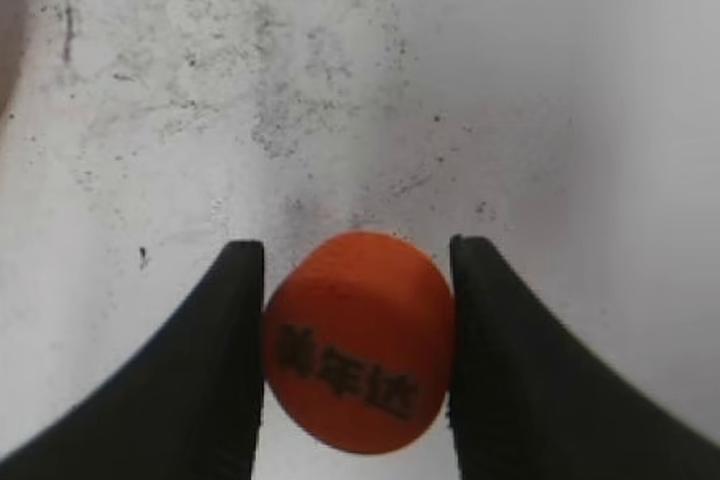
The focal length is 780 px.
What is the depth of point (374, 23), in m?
0.16
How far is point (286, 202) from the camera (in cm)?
15.8
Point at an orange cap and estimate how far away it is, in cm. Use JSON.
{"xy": [360, 340], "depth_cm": 10.4}
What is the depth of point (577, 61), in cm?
15.8
